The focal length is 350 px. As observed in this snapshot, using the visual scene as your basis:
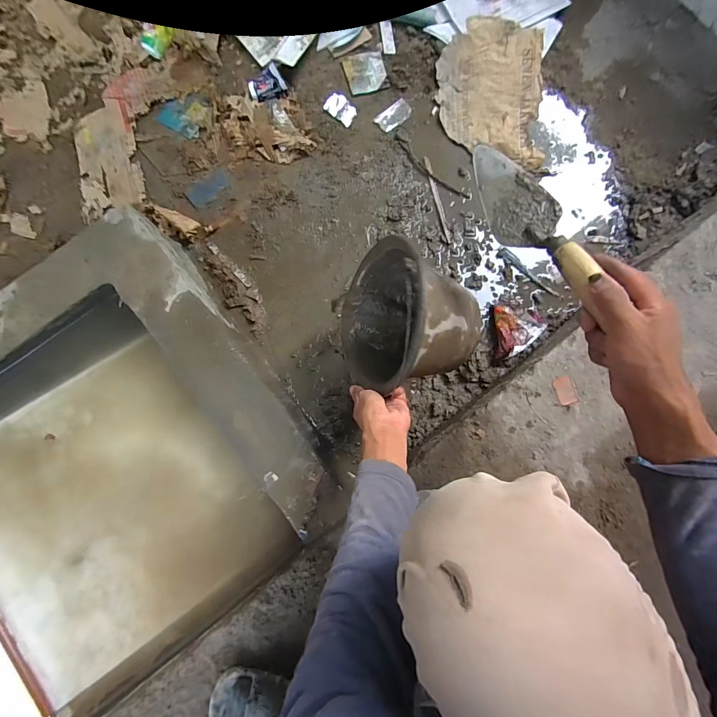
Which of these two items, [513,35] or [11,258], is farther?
[513,35]

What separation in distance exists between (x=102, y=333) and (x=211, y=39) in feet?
2.756

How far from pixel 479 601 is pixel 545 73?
4.380ft

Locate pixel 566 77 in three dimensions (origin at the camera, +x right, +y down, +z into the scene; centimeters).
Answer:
(59.1, -79.7, 101.2)

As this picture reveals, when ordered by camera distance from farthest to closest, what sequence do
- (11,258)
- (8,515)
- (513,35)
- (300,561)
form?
(513,35)
(11,258)
(8,515)
(300,561)

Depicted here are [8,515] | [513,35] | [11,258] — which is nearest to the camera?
[8,515]

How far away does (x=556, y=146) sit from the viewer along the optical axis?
0.977 meters

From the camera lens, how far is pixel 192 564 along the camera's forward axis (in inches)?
26.10

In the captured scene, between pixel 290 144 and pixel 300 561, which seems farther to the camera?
pixel 290 144

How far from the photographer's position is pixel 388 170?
939mm

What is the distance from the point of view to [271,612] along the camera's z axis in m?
0.558

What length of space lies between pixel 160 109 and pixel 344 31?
541mm

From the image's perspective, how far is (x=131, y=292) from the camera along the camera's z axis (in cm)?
66.4

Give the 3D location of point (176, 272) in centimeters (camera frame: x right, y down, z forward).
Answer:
(-34.5, -16.3, 67.0)

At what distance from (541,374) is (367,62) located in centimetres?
96.4

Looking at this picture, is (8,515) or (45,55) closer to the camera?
(8,515)

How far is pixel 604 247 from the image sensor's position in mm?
932

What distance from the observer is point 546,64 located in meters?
1.010

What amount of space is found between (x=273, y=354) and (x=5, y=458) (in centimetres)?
54.2

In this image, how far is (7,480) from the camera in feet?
2.188

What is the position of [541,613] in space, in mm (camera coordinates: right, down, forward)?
(79, 111, 152)

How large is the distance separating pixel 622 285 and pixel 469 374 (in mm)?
475

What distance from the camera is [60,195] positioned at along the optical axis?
934mm
